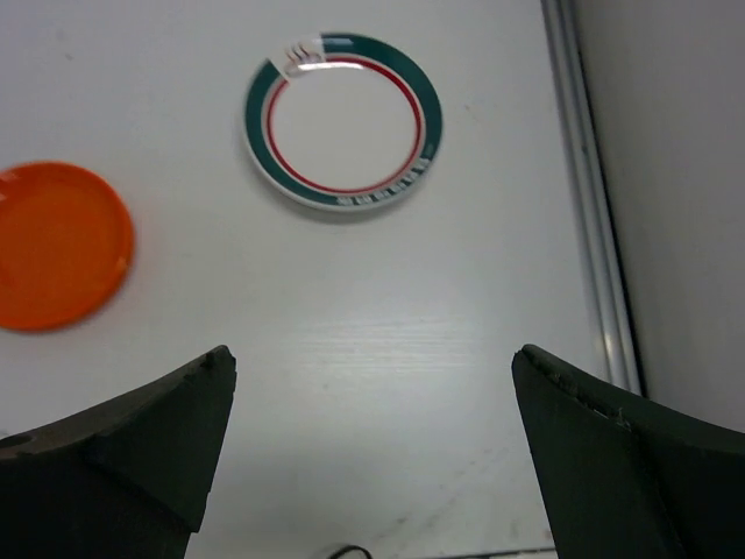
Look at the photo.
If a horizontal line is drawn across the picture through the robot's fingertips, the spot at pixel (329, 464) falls below it.
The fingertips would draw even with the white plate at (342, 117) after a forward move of 35.9 centimetres.
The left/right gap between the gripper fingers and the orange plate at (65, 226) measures 27.8 centimetres to the left.
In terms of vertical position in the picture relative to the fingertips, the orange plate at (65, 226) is further up.
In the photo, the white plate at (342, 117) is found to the left of the gripper.
